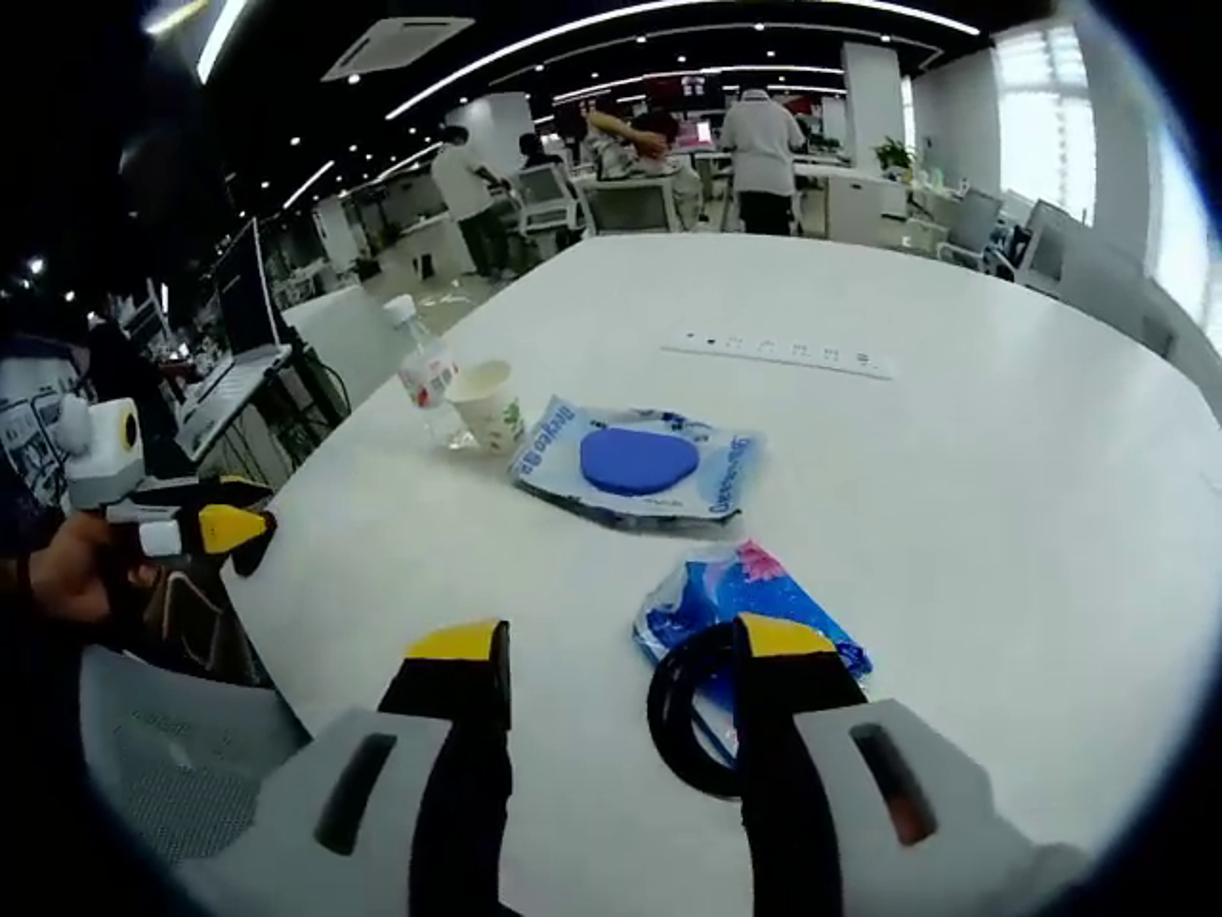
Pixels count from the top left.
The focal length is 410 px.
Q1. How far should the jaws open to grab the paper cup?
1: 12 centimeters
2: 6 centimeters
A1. 2

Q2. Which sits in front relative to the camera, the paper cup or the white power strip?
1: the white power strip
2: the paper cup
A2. 2

